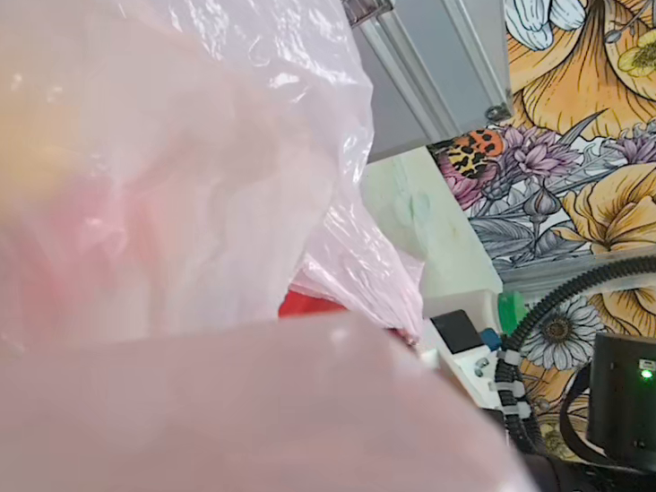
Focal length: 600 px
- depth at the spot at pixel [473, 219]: 0.947 m.
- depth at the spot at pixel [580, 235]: 0.957 m.
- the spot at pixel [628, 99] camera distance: 0.768 m.
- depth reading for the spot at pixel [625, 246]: 0.963 m.
